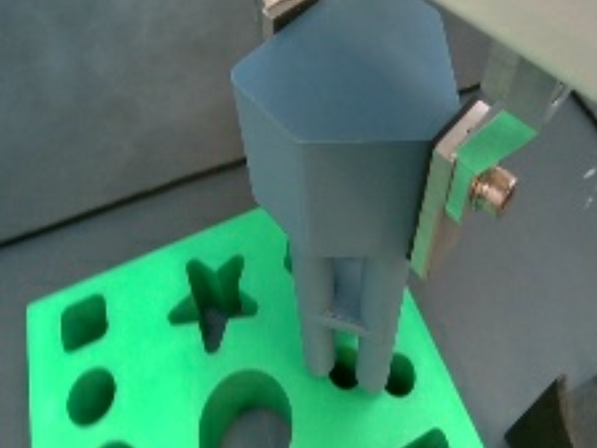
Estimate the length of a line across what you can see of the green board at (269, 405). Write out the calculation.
Real span ≈ 25.1 cm
Edges: (33, 405), (460, 405)
Apparent span = 460 - 33 = 427 px
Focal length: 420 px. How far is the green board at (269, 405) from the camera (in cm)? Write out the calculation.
Distance = focal length * real span / apparent span = 420 * 25.1 / 427 = 24.7 cm
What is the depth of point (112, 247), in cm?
34.7
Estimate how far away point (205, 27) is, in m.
0.357
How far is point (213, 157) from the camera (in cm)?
37.8
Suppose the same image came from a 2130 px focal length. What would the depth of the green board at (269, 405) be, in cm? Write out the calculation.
Distance = focal length * real span / apparent span = 2130 * 25.1 / 427 = 125.2 cm
